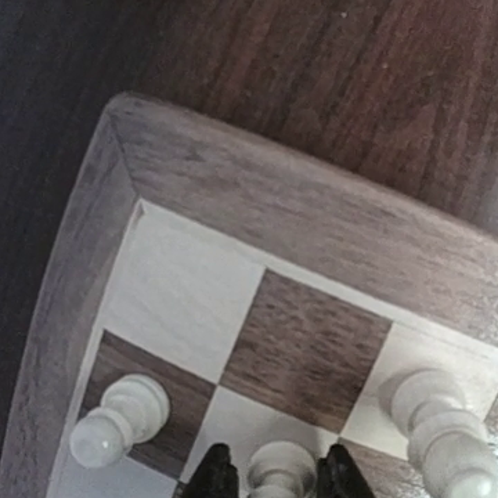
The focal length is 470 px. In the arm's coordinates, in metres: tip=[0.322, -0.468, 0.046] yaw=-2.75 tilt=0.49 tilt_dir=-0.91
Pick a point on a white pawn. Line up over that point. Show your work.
White pawn: at (132, 414)
Where the gripper would land: (277, 465)
Gap right in the picture ≈ -0.031 m
Gap up in the picture ≈ 0.012 m
Picture right, in the arm's axes = (cos(yaw), sin(yaw)) = (cos(-2.75), sin(-2.75)) = (-0.924, -0.382)
Picture up, in the arm's axes = (-sin(yaw), cos(yaw)) = (0.382, -0.924)
Move = gap right × picture right + gap up × picture up = -0.031 × (-0.924, -0.382) + 0.012 × (0.382, -0.924) = (0.033, 0.001) m
Target = tip + move = (0.322, -0.468) + (0.033, 0.001) = (0.355, -0.467) m
Length of the move = √(0.033² + 0.001²) = 0.033 m
Lined up already (within 0.02 m)? 0.033 ≥ 0.02, so no
